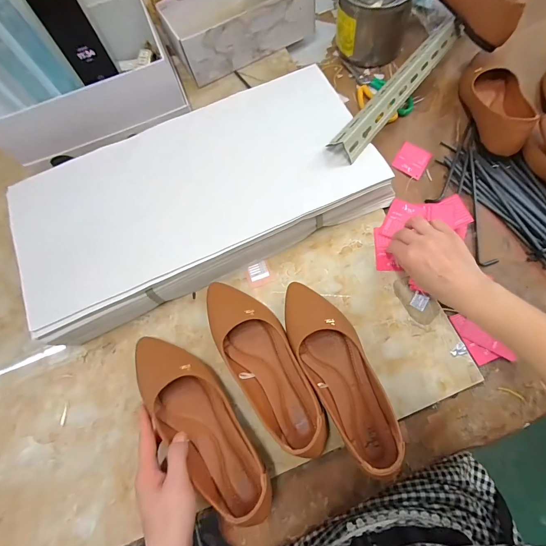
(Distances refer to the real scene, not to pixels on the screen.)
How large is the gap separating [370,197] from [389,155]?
4.98 inches

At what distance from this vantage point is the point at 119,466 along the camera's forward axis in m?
0.42

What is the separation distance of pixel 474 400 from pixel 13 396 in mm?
642

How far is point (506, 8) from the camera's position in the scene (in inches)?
19.40

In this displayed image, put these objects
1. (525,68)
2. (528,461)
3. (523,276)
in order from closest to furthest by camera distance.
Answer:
(523,276) → (525,68) → (528,461)

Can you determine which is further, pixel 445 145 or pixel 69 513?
pixel 445 145

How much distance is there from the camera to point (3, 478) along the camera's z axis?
0.43 meters

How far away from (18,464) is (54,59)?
2.163 feet

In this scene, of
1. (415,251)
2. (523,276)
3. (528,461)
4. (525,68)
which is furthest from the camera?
(528,461)

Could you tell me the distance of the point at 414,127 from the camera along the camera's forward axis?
1.889 feet

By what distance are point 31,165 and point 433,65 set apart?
71.5 cm

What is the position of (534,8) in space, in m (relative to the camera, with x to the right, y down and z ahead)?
(0.556, -0.559, 0.631)

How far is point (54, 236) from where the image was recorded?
19.59 inches

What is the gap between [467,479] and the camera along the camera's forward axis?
42.3cm

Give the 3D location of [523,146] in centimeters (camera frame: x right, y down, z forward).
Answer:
(41.7, -20.9, 49.1)

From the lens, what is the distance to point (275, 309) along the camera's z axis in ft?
1.52

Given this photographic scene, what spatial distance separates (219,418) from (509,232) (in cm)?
51.5

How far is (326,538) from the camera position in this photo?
1.280 feet

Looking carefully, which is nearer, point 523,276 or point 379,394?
point 379,394

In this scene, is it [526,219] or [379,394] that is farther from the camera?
[526,219]

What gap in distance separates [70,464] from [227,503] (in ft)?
0.73

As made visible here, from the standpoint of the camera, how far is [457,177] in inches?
20.03

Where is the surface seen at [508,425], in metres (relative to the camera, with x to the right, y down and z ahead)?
(0.312, 0.201, 0.383)
